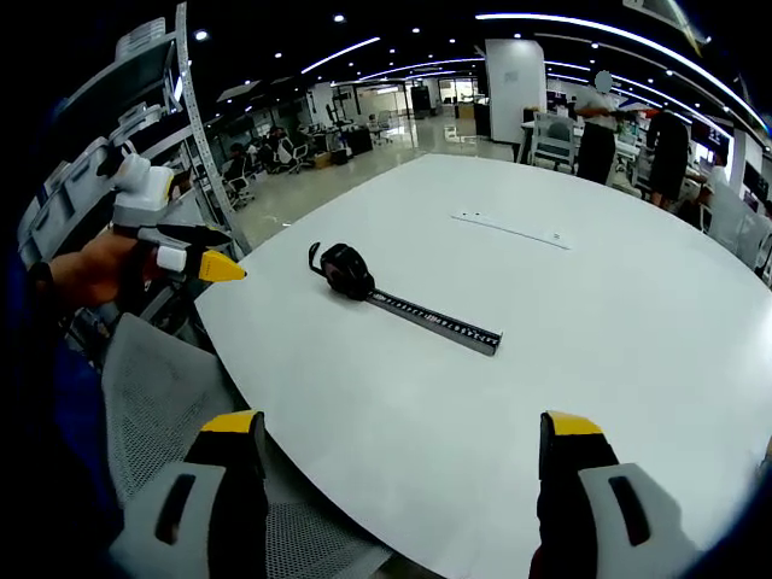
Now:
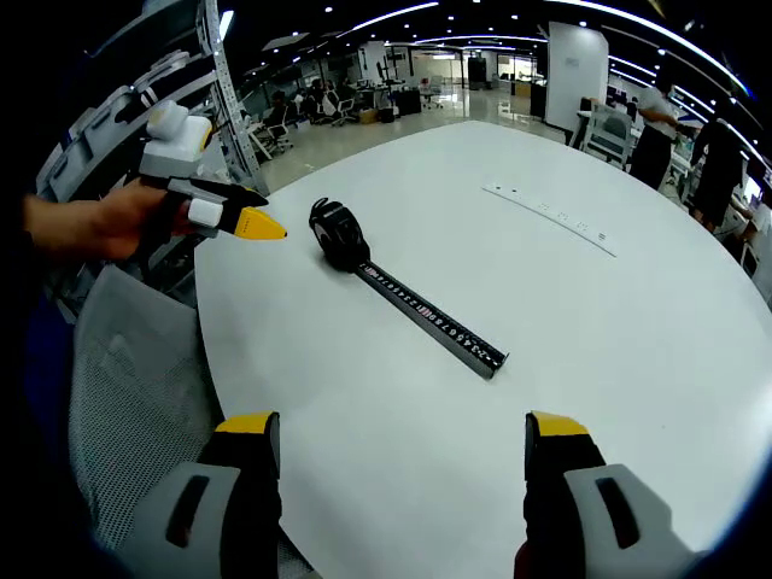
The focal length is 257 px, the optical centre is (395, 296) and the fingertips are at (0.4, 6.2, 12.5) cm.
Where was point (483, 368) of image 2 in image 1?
[486, 348]
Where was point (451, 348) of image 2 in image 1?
[457, 339]
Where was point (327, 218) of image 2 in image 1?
[338, 258]
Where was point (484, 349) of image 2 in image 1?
[483, 334]
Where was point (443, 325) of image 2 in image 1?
[448, 324]
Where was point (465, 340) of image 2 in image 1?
[467, 332]
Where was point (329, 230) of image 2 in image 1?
[342, 268]
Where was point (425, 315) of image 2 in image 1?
[432, 320]
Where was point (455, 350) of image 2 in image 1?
[460, 340]
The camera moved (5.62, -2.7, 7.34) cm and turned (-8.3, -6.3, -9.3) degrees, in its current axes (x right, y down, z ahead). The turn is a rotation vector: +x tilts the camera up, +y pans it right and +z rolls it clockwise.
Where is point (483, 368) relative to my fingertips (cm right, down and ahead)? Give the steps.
Match in image 1: (486, 348)
Lens distortion: small
With the camera's turn undone = (486, 348) rotated by (8.3, 6.3, 9.3) degrees = (510, 328)
Parallax in y = 328 - 368 = -40 px
Pixels from centre = 328 - 296 = 32 px
Depth = (focal length × move down - pixels from centre × move ahead) / parallax = (257 × (-2.7) - 32 × 7.34) / (-40) = (-693.9 - 234.88) / (-40) = -928.78 / (-40) = 23.2 cm
Right of the camera ≈ 8.5 cm
Down from the camera ≈ 7.0 cm
Offset = (right, down, depth) - fingertips = (8.5, 7.0, 23.2) - (0.4, 6.2, 12.5) = (8.1, 0.8, 10.7) cm
Between the fingers? no
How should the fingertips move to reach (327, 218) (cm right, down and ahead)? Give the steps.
Match in image 1: (338, 258)
Lens distortion: small
With the camera's turn undone = (338, 258) rotated by (8.3, 6.3, 9.3) degrees = (376, 213)
Parallax in x = 376 - 327 = 49 px
Pixels from centre = 376 - 395 = -19 px
Depth = (focal length × move right - pixels from centre × move ahead) / parallax = (257 × 5.62 - (-19) × 7.34) / 49 = (1444.34 - (-139.46)) / 49 = 1583.8 / 49 = 32.3 cm
Right of the camera ≈ -9.1 cm
Down from the camera ≈ -10.3 cm
Offset = (right, down, depth) - fingertips = (-9.1, -10.3, 32.3) - (0.4, 6.2, 12.5) = (-9.5, -16.5, 19.8) cm
Between the fingers? no
